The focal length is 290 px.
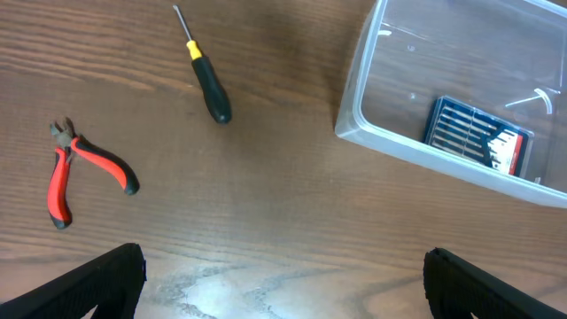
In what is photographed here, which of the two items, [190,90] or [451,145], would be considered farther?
[451,145]

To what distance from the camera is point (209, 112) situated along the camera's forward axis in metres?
0.32

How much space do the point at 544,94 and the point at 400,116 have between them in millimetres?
214

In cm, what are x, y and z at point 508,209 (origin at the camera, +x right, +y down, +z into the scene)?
(28.3, 6.2, 36.2)

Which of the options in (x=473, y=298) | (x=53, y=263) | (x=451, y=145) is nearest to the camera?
(x=473, y=298)

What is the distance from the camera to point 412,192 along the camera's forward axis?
346 millimetres

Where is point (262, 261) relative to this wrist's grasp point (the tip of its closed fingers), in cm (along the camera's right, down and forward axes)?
(-2.4, 7.7, 21.9)

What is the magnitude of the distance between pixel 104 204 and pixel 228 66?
7.90 inches

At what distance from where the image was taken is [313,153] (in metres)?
0.34

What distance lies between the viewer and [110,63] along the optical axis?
314mm

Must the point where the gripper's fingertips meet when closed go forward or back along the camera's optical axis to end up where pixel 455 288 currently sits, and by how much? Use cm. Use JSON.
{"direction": "back", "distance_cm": 1.7}

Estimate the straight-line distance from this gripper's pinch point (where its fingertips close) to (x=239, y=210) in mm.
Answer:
228

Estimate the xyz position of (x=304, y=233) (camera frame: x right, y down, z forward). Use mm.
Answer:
(21, 82, 324)

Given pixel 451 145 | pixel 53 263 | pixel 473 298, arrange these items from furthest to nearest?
pixel 451 145 → pixel 53 263 → pixel 473 298

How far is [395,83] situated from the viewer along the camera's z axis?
0.36 metres

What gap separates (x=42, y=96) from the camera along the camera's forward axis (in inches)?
11.86

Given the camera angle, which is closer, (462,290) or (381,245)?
(462,290)

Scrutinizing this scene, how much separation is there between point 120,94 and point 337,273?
1.026 feet

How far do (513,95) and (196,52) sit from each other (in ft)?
1.34

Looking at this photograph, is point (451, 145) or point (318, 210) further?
point (451, 145)

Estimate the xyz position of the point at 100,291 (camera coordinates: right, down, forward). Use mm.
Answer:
(-48, 34, 75)

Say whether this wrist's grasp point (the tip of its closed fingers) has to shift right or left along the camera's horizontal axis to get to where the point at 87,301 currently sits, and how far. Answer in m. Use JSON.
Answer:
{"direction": "left", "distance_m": 0.048}

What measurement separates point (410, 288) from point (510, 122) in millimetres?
251

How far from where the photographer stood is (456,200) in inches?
13.90

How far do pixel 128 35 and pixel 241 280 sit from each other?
0.30m

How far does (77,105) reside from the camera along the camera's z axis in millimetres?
305

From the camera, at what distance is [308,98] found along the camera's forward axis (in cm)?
34.1
